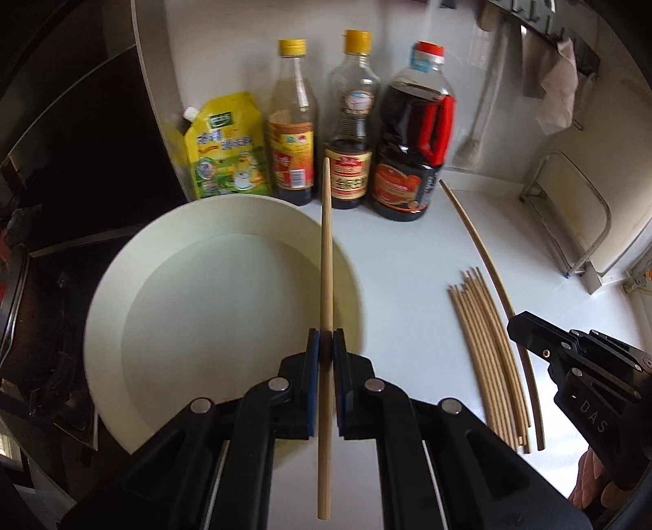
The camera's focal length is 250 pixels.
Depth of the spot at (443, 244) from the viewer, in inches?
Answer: 13.4
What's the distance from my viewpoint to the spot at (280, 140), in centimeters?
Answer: 27.7
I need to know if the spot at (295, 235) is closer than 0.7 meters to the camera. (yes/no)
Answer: yes
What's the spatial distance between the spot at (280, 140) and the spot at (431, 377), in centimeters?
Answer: 32.9
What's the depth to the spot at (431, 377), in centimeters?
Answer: 23.5
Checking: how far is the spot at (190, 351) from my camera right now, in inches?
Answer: 8.7
